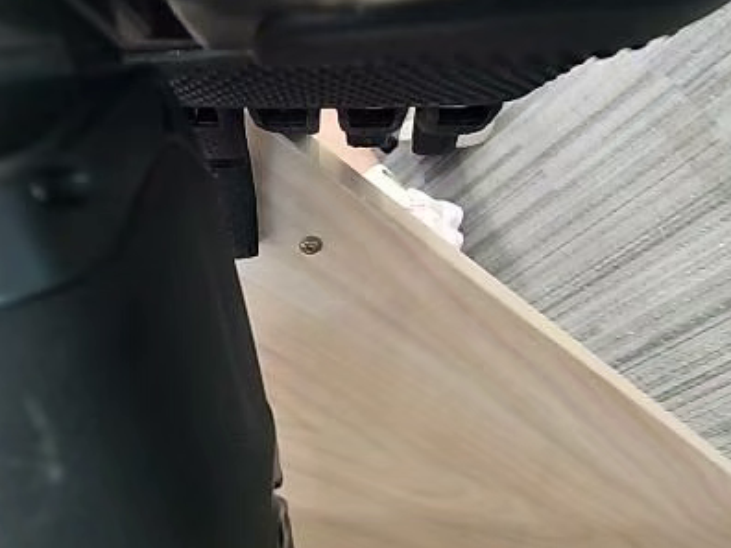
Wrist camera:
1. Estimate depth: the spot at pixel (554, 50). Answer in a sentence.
From where the picture was taken, the spot at pixel (554, 50) is about 6.5 cm away.
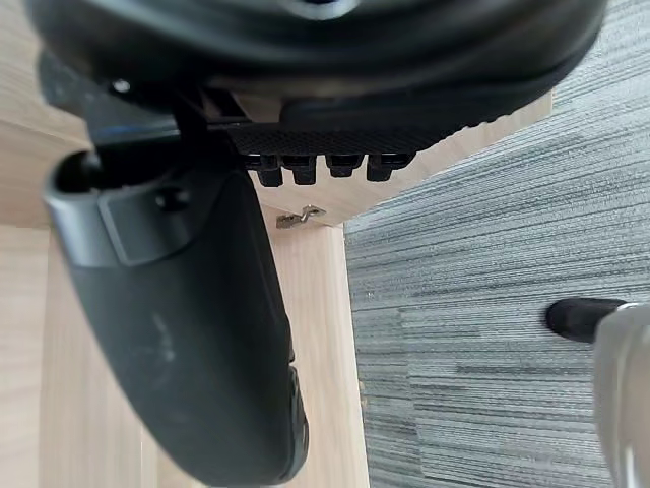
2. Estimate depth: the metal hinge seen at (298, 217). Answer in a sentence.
From where the picture was taken, the metal hinge seen at (298, 217) is about 60.1 cm away.
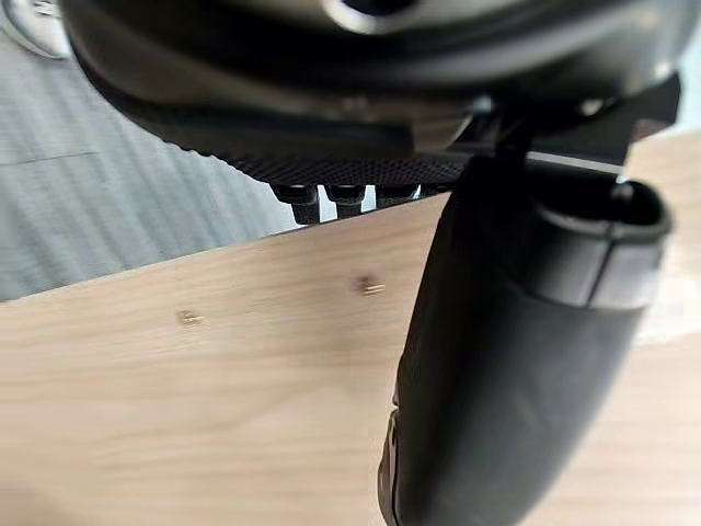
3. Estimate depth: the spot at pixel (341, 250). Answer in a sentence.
From where the picture was taken, the spot at pixel (341, 250) is about 14.0 cm away.
